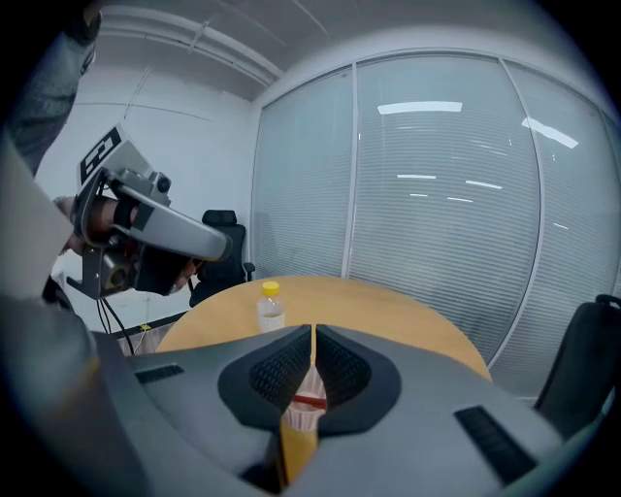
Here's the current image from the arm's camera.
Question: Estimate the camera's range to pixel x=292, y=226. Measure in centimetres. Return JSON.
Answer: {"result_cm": 120.1}

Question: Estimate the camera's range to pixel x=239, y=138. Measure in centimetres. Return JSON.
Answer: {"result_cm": 140.5}

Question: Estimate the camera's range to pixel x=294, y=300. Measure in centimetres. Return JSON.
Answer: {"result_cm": 61.1}

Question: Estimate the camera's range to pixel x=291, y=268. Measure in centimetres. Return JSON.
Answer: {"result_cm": 126.8}

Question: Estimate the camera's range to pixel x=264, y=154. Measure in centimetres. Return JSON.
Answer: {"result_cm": 132.9}

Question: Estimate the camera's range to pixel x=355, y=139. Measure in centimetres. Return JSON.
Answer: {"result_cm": 79.5}

